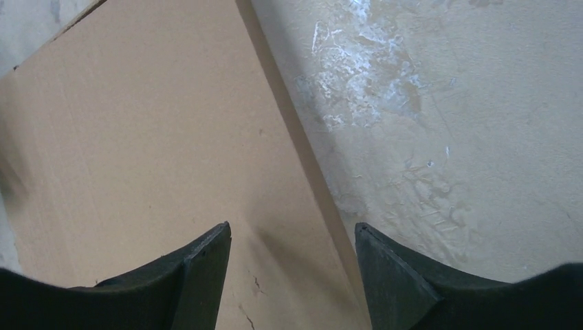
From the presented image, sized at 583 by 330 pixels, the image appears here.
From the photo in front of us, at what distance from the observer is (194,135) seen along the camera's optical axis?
179mm

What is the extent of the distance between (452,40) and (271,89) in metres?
0.12

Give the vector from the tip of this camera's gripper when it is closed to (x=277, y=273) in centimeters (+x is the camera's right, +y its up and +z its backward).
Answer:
(-0.9, -3.0, -1.3)

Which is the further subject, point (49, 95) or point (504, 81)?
point (49, 95)

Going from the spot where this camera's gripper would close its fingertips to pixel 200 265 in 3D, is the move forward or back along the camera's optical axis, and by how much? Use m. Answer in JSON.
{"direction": "back", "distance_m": 0.051}

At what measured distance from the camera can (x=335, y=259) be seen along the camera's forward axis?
0.15 meters

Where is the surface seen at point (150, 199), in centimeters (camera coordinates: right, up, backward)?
(-9.3, -1.9, -18.9)

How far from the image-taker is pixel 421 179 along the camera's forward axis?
0.20m

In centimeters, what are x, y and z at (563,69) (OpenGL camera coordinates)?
(15.5, 5.8, -17.2)

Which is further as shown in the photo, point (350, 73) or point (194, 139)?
point (350, 73)

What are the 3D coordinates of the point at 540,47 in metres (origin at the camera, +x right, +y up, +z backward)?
(0.145, 0.073, -0.176)

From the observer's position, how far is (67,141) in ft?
0.70

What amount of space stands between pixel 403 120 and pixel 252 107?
101mm

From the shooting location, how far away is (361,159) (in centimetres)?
20.9

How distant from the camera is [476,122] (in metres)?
0.19

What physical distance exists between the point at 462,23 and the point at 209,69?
16.2cm

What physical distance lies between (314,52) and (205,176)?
0.396 feet

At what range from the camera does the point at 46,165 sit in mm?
220

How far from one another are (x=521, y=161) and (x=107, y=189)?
0.27 metres

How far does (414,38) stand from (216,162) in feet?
0.50

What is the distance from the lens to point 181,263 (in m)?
0.09

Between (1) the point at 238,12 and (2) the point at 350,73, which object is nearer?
(1) the point at 238,12

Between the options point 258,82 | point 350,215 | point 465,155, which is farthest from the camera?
point 350,215

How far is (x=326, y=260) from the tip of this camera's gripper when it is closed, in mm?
27

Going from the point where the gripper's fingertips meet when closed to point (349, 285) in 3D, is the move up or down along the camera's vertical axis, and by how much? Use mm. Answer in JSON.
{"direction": "down", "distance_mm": 32}

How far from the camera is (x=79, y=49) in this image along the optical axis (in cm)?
21.1

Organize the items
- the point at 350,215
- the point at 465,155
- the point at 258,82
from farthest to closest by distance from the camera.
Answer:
the point at 350,215 > the point at 465,155 > the point at 258,82
